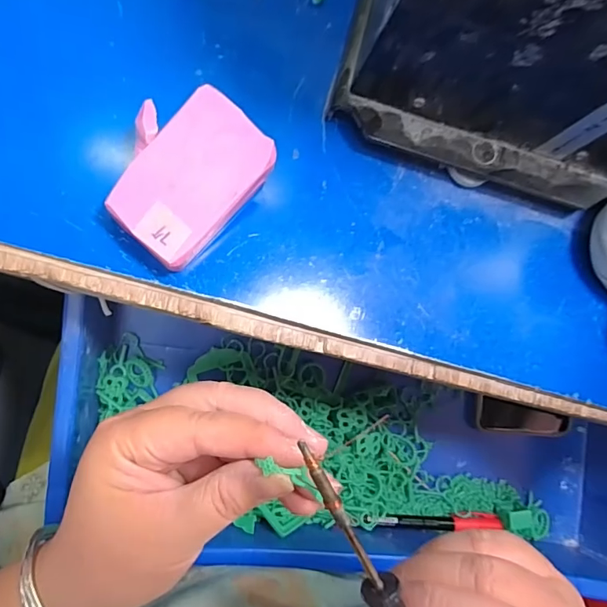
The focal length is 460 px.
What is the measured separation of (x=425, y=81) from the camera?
23.1cm

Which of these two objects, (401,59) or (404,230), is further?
(404,230)

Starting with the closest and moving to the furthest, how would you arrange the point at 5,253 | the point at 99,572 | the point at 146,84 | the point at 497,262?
1. the point at 99,572
2. the point at 5,253
3. the point at 146,84
4. the point at 497,262

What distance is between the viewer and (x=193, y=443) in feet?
0.517

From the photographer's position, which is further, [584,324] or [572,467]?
[572,467]

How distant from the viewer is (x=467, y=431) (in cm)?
40.4

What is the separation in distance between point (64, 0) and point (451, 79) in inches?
7.51

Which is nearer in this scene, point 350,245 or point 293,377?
point 350,245

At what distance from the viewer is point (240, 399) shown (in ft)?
0.580

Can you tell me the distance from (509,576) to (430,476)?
0.810 ft

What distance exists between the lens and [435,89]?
0.236 metres

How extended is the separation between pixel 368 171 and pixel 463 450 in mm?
259

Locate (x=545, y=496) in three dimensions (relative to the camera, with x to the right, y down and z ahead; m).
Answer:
(0.195, 0.164, 0.407)

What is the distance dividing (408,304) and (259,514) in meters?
0.198

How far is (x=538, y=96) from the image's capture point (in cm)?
22.9

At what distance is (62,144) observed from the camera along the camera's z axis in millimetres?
218

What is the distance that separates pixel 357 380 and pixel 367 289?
154 millimetres

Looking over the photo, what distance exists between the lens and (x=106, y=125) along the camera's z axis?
0.226 meters

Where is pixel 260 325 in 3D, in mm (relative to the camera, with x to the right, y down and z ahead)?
(-24, 13, 233)

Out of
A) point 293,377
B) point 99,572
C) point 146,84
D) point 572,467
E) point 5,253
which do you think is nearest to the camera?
point 99,572

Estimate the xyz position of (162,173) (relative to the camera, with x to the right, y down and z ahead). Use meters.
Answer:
(-0.065, -0.057, 0.205)

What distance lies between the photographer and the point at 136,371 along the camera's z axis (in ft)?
1.113

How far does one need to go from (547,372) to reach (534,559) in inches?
4.50
